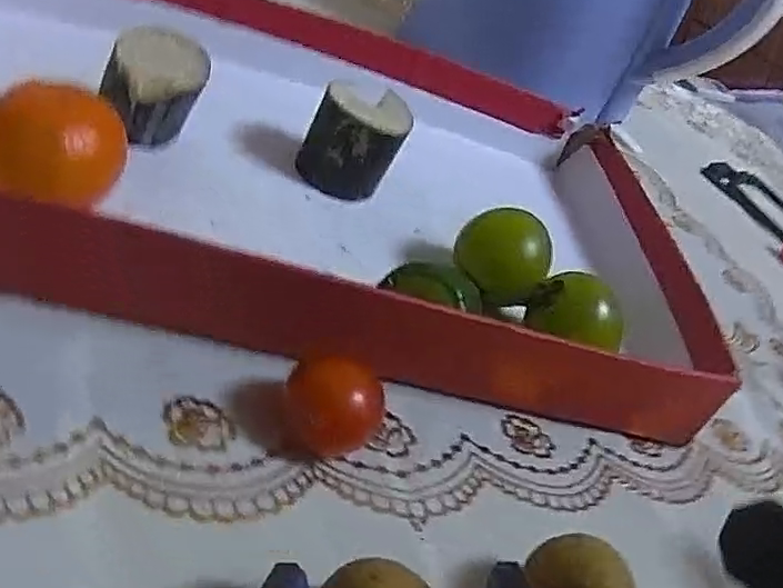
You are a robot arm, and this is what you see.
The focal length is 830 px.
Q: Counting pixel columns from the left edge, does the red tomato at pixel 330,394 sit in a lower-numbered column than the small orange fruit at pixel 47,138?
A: No
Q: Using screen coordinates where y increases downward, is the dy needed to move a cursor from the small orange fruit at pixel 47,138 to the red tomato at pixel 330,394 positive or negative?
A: Positive
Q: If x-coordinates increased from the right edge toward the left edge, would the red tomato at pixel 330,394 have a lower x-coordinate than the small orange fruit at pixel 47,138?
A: Yes
